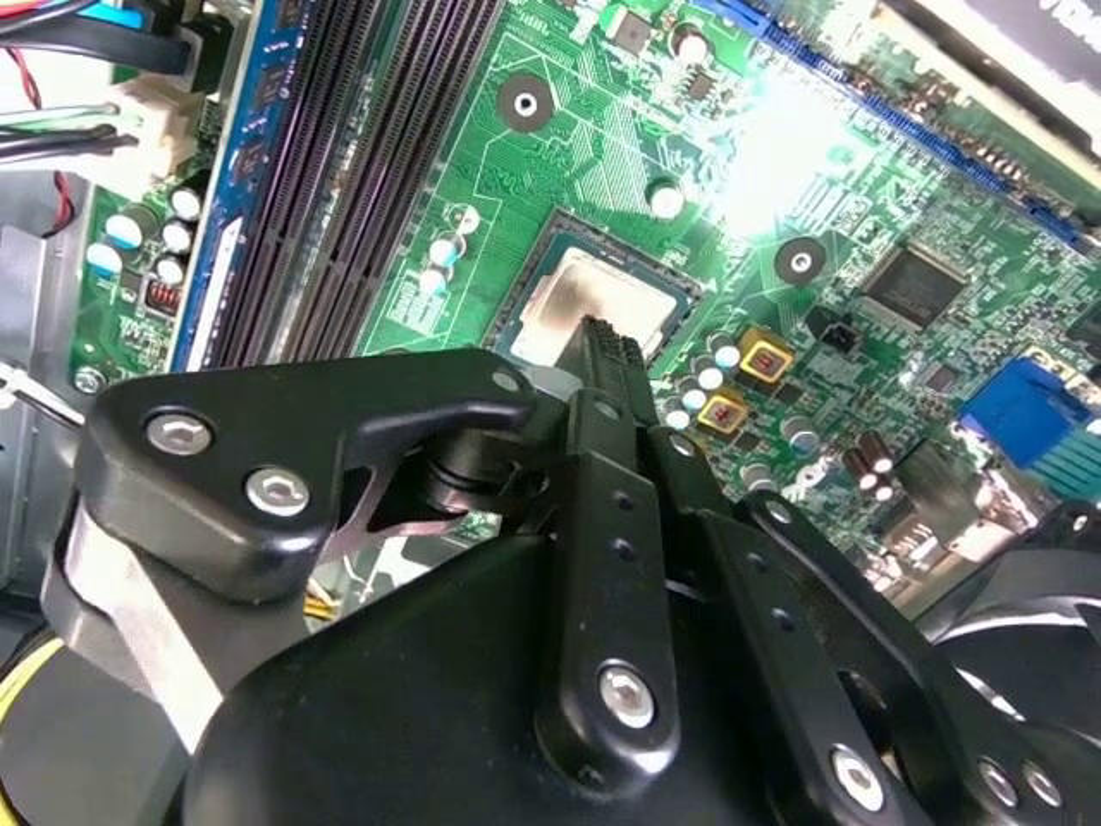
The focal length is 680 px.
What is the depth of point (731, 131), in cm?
15.0
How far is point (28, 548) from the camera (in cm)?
23.9
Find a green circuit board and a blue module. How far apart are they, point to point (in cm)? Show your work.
Green circuit board: pixel (778, 159), depth ≈ 15.3 cm
Blue module: pixel (1045, 431), depth ≈ 16.5 cm
Offset in the image plane ≈ 9.3 cm
Depth offset = 16.5 - 15.3 = 1.2 cm
Total distance = √(offset in the image plane² + depth offset²) = √(9.3² + 1.2²) = 9.4 cm
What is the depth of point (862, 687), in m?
0.098
